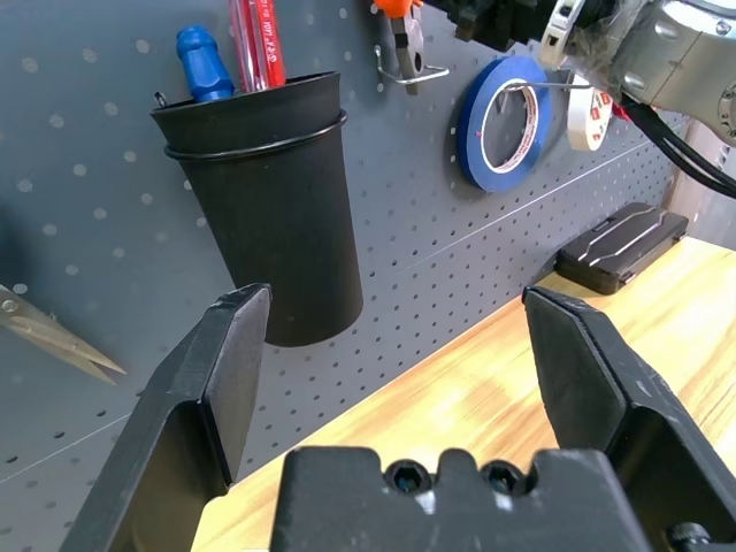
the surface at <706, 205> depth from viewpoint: 0.972m
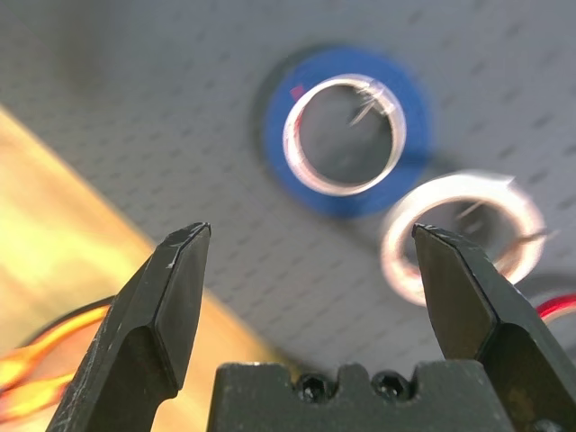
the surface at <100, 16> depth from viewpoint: 0.302m
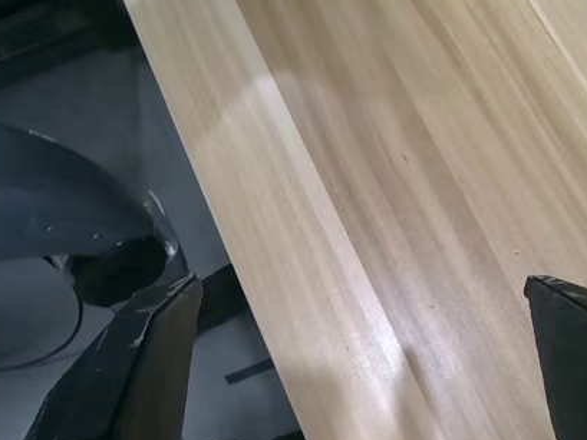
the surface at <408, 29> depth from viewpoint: 0.289m
